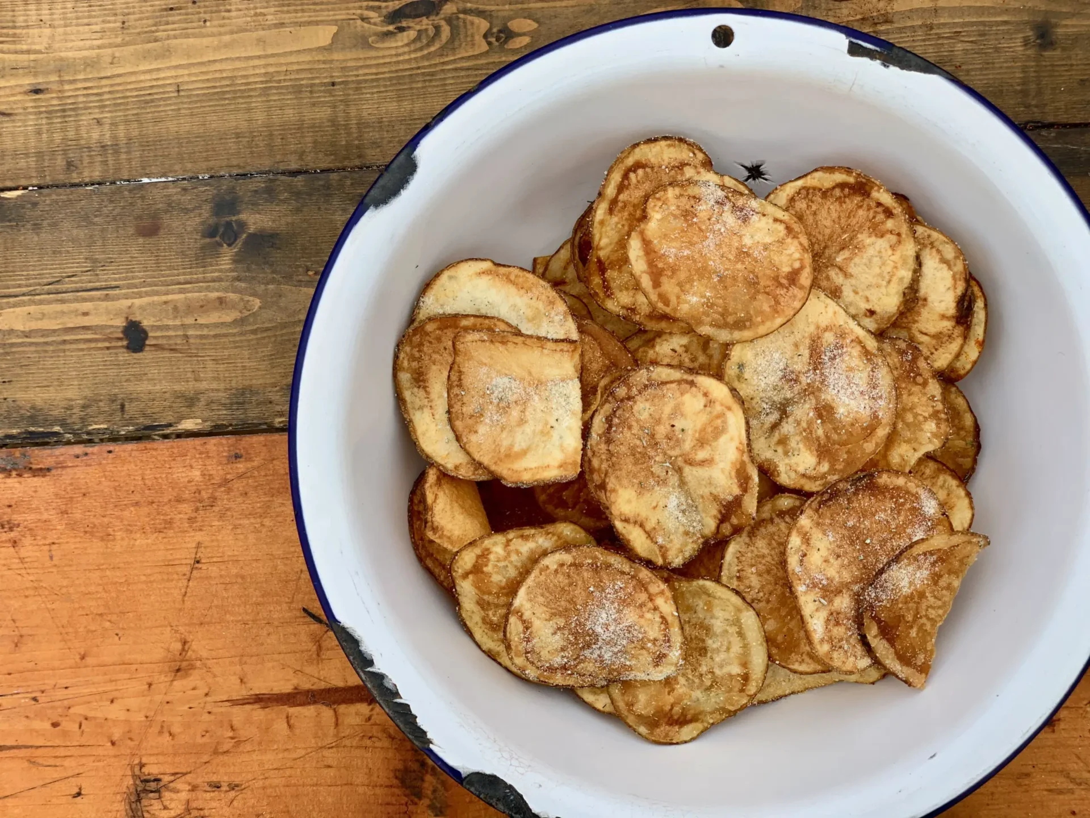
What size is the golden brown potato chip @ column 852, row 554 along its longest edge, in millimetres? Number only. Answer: 58
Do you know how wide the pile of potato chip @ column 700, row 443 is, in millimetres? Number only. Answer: 187
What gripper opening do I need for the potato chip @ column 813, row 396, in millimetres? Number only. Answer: 48
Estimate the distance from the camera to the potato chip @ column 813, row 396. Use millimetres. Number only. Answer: 348
